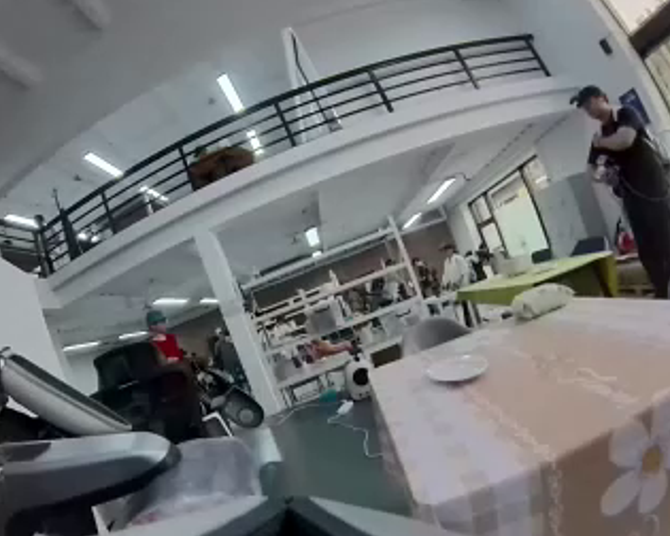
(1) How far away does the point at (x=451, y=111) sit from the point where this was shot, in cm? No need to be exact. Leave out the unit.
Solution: 361
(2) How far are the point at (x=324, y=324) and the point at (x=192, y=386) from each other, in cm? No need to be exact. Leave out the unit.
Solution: 231
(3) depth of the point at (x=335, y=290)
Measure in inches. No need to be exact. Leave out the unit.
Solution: 138
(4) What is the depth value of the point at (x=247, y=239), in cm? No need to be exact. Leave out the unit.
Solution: 444
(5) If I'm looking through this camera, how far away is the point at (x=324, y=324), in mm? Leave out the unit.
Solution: 3435
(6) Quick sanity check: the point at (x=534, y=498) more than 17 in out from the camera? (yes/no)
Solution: no
